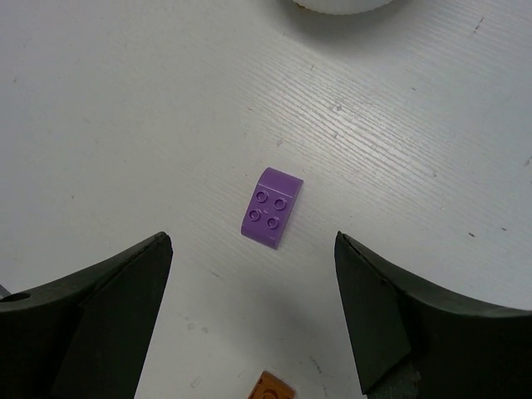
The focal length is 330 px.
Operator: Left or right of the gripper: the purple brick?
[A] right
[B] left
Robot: A
